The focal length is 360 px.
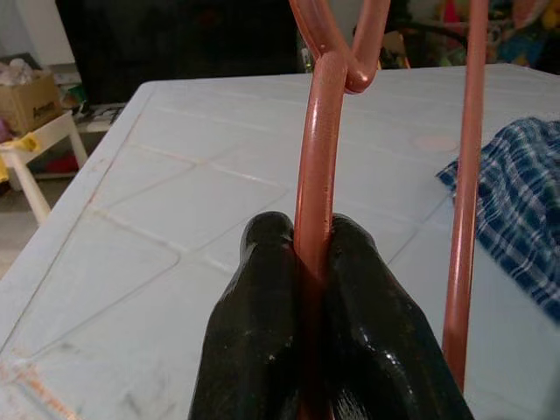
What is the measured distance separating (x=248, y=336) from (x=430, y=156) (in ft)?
1.193

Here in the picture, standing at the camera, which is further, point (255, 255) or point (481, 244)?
point (481, 244)

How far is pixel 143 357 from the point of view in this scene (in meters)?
0.181

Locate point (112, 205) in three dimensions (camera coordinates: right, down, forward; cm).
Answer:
(-14.7, -0.4, 31.0)

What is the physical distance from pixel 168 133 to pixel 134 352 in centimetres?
32.6

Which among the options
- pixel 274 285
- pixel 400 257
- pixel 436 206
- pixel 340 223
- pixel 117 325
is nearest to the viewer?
pixel 274 285

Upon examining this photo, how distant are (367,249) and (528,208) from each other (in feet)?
0.784

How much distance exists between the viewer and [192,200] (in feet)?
1.019

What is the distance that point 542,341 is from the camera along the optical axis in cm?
18.6

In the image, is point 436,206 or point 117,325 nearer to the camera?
point 117,325

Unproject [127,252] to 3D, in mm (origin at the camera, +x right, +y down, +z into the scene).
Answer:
(-109, 30, 253)

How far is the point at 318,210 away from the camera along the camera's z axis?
7.9 cm

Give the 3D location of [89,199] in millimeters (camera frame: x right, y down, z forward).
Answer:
(-172, -9, 320)

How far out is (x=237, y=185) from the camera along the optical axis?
13.04 inches

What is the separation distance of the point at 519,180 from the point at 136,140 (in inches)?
15.70

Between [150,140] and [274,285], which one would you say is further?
[150,140]

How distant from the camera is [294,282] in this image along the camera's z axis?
6.7 cm

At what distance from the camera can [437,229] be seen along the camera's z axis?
26.9 centimetres

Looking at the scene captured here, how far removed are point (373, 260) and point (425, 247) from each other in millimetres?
198

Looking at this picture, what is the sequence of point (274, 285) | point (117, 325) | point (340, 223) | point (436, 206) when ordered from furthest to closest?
point (436, 206) → point (117, 325) → point (340, 223) → point (274, 285)

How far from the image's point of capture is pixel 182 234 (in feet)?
0.882

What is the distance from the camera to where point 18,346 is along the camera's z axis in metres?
0.190

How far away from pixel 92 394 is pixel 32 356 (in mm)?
45
